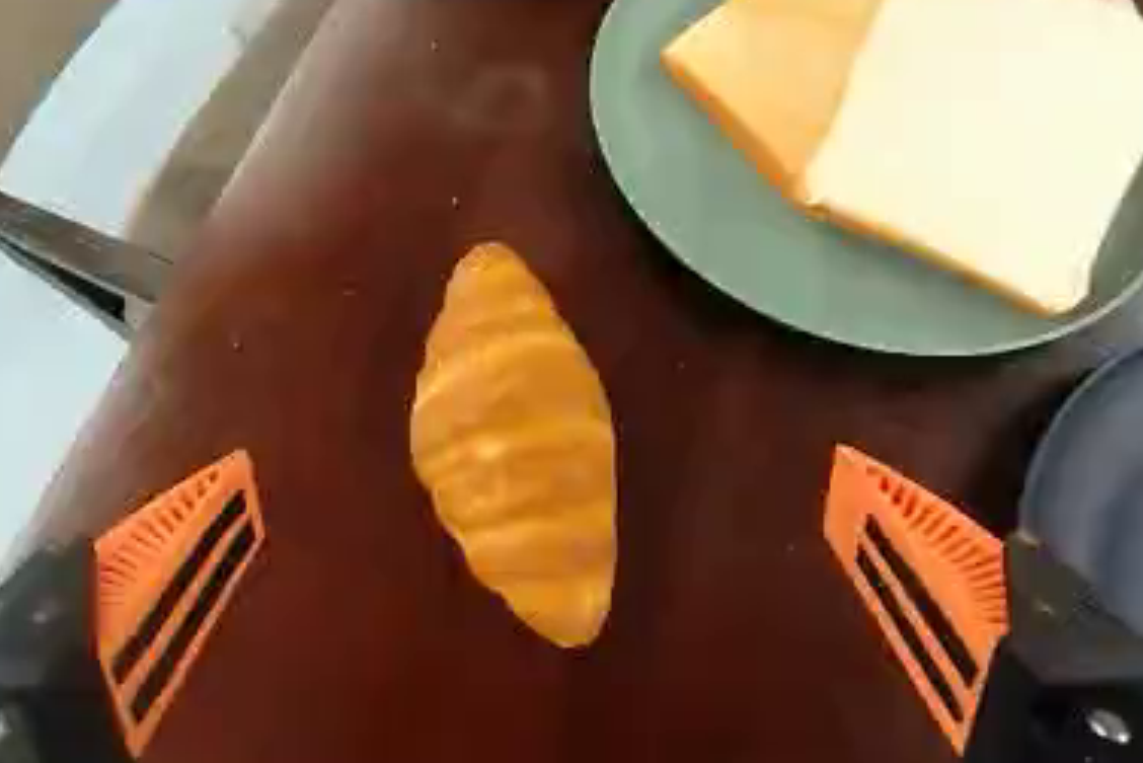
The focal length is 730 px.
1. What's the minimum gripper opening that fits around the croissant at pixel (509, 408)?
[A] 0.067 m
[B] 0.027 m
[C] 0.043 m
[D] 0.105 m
A
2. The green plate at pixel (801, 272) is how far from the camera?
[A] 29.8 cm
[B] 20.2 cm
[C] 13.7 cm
A
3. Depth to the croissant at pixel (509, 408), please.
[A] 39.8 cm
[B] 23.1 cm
B
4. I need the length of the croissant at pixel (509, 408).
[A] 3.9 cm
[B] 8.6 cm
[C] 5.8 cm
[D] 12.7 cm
D
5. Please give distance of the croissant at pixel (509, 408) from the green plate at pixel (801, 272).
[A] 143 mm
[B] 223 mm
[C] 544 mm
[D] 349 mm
A
